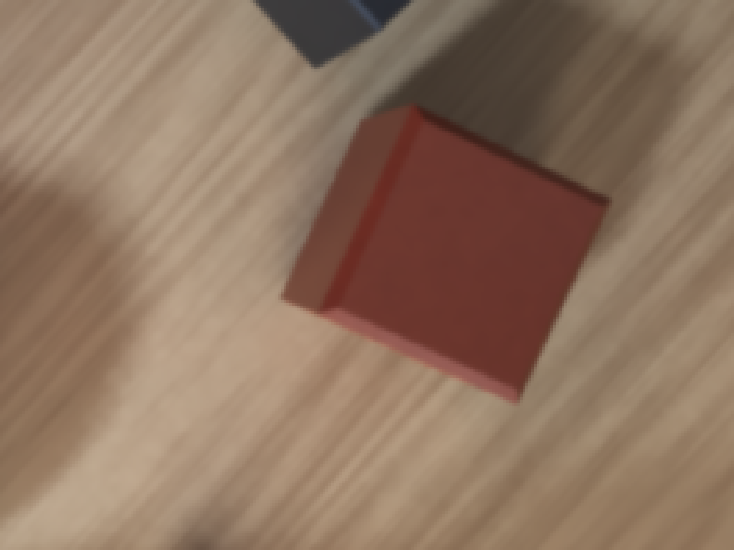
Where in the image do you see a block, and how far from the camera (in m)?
(446, 248), 0.117 m

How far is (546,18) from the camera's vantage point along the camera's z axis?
0.144 m

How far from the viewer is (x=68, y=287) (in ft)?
0.426

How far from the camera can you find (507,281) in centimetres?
11.9

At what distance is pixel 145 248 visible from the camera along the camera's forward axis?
0.433 ft

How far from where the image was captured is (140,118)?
13.1 centimetres

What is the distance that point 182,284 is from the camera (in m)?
0.133
